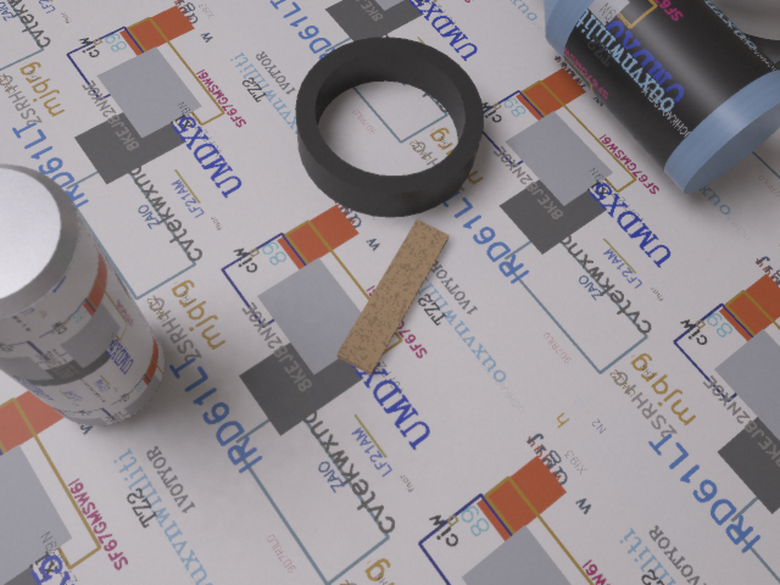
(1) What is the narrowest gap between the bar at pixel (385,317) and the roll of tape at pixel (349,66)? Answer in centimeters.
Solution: 0.5 centimetres
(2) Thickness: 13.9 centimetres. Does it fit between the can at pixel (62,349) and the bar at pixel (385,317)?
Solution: no
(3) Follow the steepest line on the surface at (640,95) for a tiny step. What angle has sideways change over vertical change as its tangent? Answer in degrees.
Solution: 17 deg
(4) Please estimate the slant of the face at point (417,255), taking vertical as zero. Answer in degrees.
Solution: 90 deg
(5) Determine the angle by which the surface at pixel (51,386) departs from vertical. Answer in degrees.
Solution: 0 deg
